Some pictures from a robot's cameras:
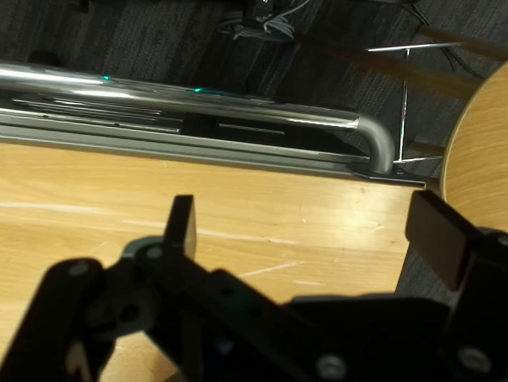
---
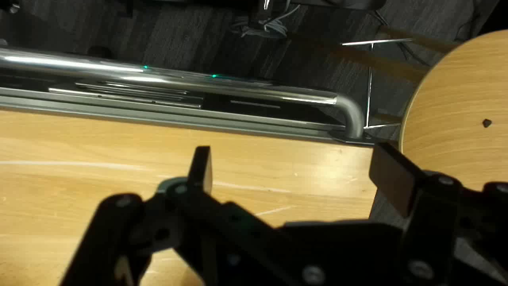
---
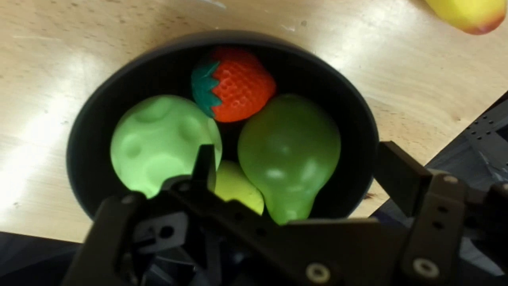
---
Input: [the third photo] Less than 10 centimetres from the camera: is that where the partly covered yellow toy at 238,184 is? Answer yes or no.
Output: No
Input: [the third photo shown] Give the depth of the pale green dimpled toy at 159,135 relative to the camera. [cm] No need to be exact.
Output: The pale green dimpled toy at 159,135 sits 15 centimetres from the camera.
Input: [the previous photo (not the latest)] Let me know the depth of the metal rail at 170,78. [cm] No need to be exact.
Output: The camera's distance to the metal rail at 170,78 comes out to 36 centimetres.
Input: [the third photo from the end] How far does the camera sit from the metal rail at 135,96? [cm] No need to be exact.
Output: The metal rail at 135,96 appears at a camera distance of 36 centimetres.
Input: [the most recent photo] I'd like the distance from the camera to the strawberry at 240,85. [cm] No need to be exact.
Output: The strawberry at 240,85 appears at a camera distance of 15 centimetres.
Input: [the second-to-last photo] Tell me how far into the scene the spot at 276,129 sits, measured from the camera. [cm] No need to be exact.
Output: By my estimate, the spot at 276,129 is 37 centimetres from the camera.
